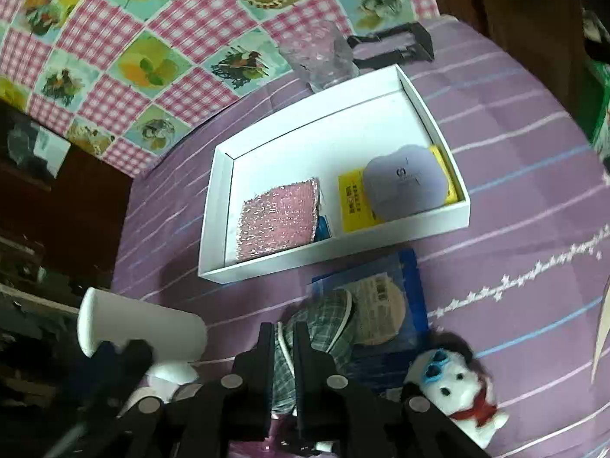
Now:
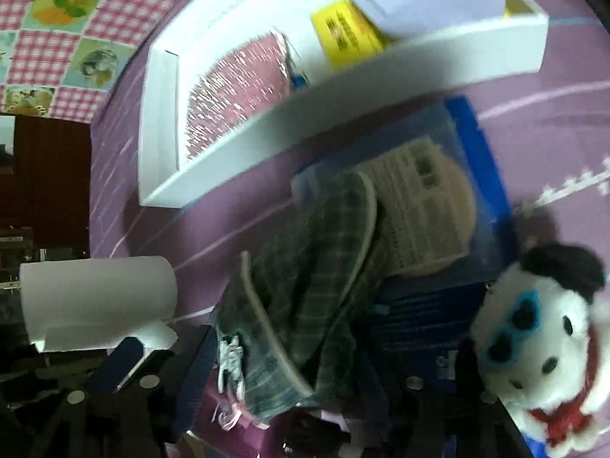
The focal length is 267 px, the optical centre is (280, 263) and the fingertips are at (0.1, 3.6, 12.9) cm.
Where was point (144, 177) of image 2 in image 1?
[203, 257]
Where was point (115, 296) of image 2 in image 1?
[163, 334]
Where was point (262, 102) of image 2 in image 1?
[298, 234]
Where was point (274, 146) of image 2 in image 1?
[300, 263]
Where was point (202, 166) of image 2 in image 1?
[251, 265]
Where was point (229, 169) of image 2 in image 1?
[267, 270]
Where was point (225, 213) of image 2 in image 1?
[258, 296]
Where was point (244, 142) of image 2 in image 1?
[283, 258]
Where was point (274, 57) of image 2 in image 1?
[310, 203]
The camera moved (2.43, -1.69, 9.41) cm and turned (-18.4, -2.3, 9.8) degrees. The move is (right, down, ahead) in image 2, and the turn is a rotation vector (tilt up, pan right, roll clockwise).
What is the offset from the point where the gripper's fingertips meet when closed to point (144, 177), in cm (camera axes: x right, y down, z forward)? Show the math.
Same point in image 1: (203, 257)
Lens distortion: too large to triangulate
Depth by eye ≈ 18.3 cm
Right of the camera ≈ -10.8 cm
Down from the camera ≈ -6.8 cm
Offset = (right, down, depth) − fingertips = (-10.8, -6.8, 18.3) − (0.1, 3.6, 12.9) = (-10.9, -10.4, 5.4) cm
Between the fingers? no
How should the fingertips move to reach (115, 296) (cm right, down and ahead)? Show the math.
Same point in image 1: (163, 334)
Lens distortion: too large to triangulate
Depth by eye ≈ 18.0 cm
Right of the camera ≈ -13.0 cm
Down from the camera ≈ 2.7 cm
Offset = (right, down, depth) − fingertips = (-13.0, 2.7, 18.0) − (0.1, 3.6, 12.9) = (-13.1, -0.9, 5.1) cm
Between the fingers? no
